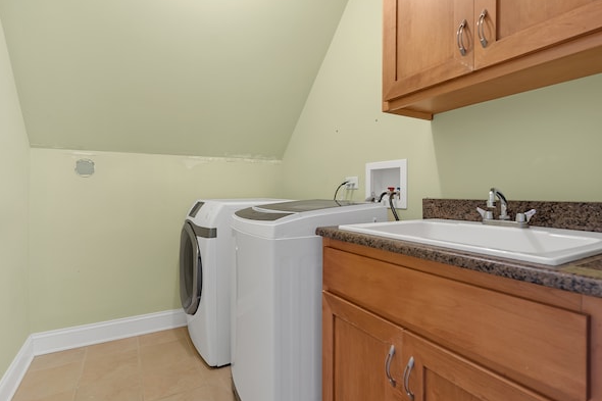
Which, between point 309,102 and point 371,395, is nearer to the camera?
point 371,395

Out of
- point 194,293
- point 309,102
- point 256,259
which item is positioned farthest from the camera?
point 309,102

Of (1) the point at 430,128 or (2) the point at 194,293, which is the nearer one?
(1) the point at 430,128

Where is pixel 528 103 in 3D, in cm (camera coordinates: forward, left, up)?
(118, -84, 36)

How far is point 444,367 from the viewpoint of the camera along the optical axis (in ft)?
2.49

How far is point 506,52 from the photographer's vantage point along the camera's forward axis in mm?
928

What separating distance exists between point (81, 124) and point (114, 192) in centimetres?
50

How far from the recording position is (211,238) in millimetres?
1815

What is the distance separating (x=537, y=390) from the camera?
604 mm

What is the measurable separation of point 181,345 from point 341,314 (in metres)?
1.58

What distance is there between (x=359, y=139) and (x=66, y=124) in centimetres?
191

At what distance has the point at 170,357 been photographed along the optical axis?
6.55 ft

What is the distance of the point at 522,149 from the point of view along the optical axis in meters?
1.20

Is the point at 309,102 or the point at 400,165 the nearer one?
the point at 400,165

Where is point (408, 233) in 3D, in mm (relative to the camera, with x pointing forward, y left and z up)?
(1266, -430, -131)

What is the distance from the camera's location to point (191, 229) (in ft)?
6.67

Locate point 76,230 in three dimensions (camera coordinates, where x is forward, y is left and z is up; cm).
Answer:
(214, 157, -21)

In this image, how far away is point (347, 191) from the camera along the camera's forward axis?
81.3 inches

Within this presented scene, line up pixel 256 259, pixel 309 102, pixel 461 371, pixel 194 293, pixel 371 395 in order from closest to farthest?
pixel 461 371 → pixel 371 395 → pixel 256 259 → pixel 194 293 → pixel 309 102

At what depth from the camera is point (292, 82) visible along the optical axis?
2366 millimetres

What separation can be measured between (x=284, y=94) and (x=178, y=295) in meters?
1.81

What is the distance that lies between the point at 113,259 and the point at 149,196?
52cm

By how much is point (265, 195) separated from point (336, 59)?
129 centimetres
